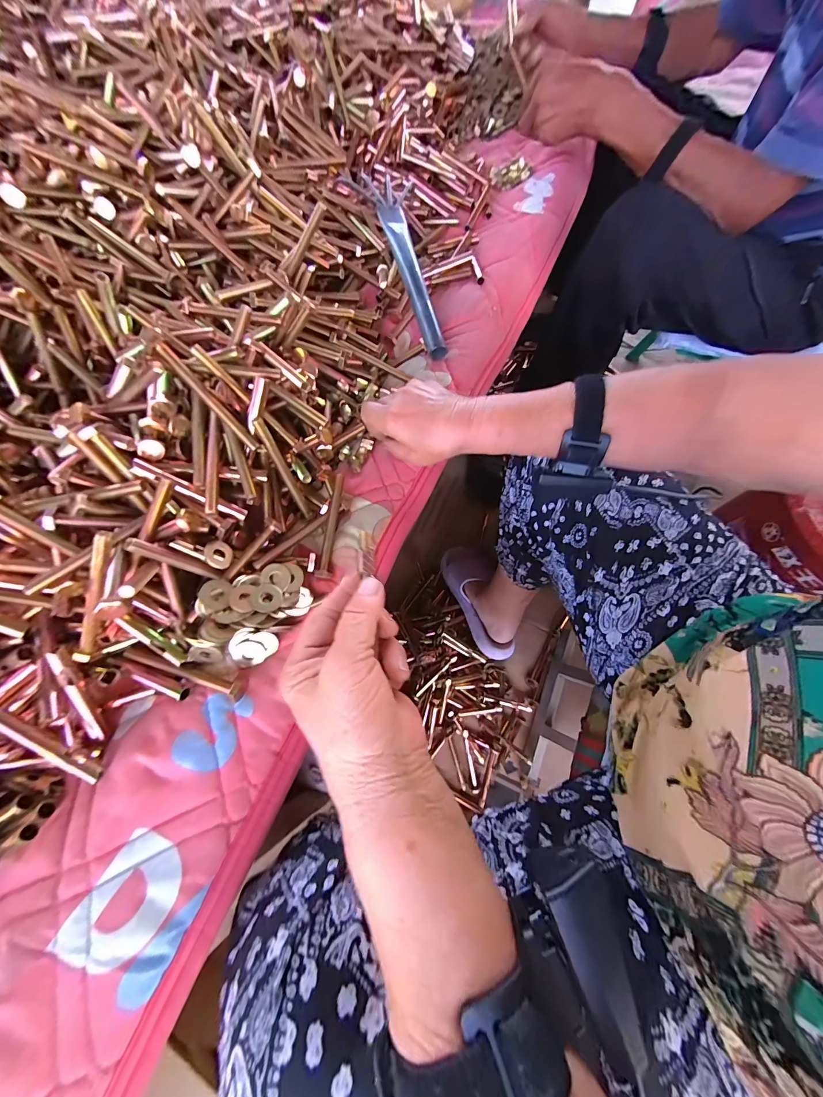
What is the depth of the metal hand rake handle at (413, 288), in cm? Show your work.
Endpoints: (384, 200), (438, 361)
Physical span ≈ 21.6 cm
Span in the image = √((438 - 384)² + (361 - 200)²) = 170 px
Focal length ≈ 350 px
Distance from the camera = focal length · physical span / span in the image = 350 · 21.6 / 170 = 44.5 cm
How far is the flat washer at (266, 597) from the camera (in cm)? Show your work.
Endpoints: (250, 598), (282, 598)
Physical span ≈ 2.7 cm
Span in the image = 282 - 250 = 32 px
Distance from the camera = focal length · physical span / span in the image = 350 · 2.7 / 32 = 29.5 cm
